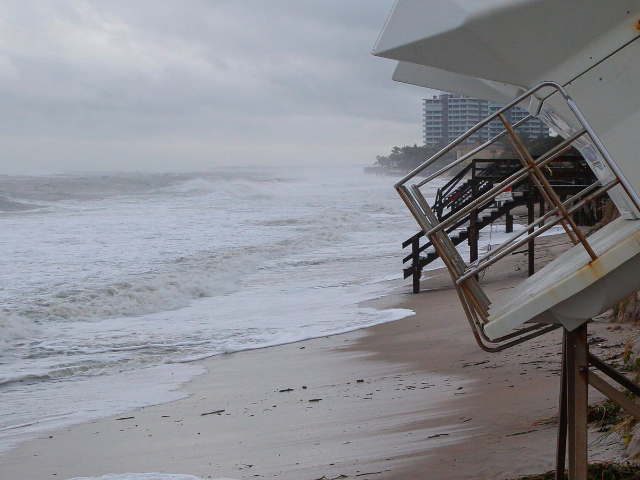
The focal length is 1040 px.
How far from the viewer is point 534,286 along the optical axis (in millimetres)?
4461

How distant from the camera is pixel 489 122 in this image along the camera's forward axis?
14.1 ft

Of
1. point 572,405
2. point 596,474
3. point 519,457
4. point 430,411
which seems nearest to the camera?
point 572,405

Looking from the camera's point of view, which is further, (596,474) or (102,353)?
(102,353)

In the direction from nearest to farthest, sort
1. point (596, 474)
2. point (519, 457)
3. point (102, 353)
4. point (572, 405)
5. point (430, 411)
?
point (572, 405) < point (596, 474) < point (519, 457) < point (430, 411) < point (102, 353)

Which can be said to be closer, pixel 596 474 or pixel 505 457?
pixel 596 474

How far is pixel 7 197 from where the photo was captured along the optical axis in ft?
220

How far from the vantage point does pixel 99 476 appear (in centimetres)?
1044

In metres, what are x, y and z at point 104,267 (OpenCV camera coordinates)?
(-5.92, 0.77, 31.02)

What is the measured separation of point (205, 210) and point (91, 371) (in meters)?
48.8

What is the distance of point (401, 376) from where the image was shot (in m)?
15.0

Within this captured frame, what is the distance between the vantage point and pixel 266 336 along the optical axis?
64.2ft

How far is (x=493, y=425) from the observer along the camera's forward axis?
11225mm

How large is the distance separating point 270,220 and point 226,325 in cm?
3424

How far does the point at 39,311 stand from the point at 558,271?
64.0 feet

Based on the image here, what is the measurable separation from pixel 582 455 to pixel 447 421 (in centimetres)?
780

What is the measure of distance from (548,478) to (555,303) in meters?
4.86

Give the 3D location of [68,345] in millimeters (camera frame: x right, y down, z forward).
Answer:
(-4358, 1876, 19596)

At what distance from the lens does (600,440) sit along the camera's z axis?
9215 mm

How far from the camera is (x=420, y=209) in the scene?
4783 millimetres

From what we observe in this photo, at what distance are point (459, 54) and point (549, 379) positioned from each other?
9665 millimetres

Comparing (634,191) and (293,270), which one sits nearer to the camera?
(634,191)

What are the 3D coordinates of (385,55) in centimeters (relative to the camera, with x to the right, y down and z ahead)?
(29, -80, 456)
